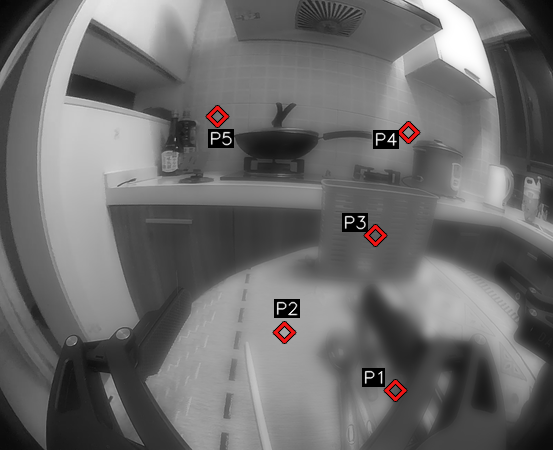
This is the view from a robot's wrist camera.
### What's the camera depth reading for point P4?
Its depth is about 37.6 inches.

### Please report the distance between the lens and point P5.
36.8 inches from the camera.

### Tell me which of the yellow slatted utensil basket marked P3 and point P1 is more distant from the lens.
Probably the yellow slatted utensil basket marked P3.

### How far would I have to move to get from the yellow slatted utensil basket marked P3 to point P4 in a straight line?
approx 42.1 inches

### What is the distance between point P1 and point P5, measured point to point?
I'd say 45.3 inches.

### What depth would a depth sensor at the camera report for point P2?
It's roughly 8.4 inches from the lens.

